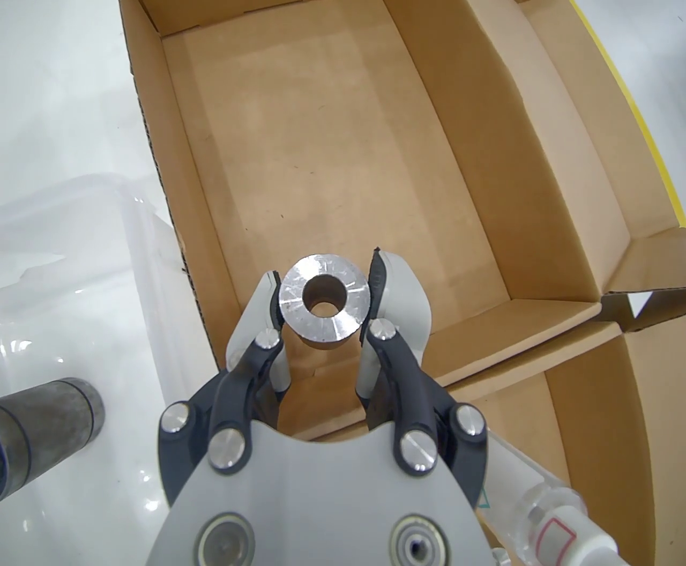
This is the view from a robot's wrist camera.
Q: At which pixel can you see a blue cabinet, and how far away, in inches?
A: I don't see the blue cabinet anywhere in the frame.
Q: Locate a metal bushing and estimate the distance from the camera (inches).
A: (348, 315), 4.2 inches
Q: How far from the camera would you say the spot at pixel (481, 232) is?
A: The spot at pixel (481, 232) sits about 7.9 inches away.
